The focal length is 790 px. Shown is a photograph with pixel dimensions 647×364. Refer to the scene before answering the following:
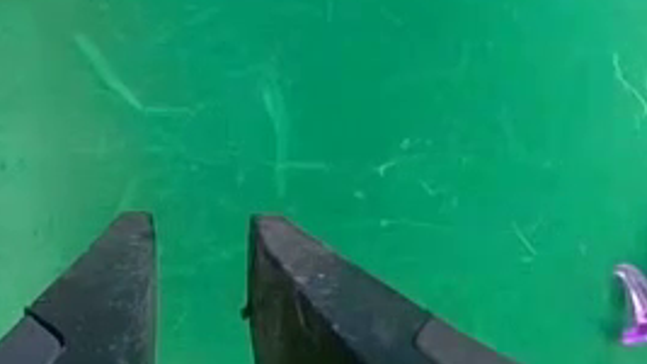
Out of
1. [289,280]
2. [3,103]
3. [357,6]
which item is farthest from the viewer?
[357,6]

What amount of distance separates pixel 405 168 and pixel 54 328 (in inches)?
7.76

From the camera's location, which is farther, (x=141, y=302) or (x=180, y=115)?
(x=180, y=115)

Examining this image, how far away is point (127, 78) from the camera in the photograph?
0.816 feet

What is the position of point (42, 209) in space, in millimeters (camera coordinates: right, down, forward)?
(-89, 9, 241)

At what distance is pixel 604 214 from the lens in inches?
10.52

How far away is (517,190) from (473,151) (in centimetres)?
1.8

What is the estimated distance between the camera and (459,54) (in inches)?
10.45

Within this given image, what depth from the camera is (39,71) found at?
245mm

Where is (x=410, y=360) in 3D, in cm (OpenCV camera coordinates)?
(0.7, 1.5, 7.1)

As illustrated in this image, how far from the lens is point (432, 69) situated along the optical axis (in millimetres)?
264

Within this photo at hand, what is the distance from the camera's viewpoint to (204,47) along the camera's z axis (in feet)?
0.832

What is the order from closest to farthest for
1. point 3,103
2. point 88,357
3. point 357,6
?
1. point 88,357
2. point 3,103
3. point 357,6

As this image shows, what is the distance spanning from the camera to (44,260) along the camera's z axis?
0.240 m

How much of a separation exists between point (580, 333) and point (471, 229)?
44 millimetres

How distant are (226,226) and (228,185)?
0.043 ft

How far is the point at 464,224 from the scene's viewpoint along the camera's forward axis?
0.856 feet

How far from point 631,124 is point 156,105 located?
148mm

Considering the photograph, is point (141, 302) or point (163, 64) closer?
point (141, 302)

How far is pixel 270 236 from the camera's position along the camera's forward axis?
100mm

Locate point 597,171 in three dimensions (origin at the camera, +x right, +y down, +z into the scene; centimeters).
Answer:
(8.2, -0.4, 26.8)

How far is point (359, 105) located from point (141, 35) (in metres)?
0.074

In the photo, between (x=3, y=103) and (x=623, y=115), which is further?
(x=623, y=115)
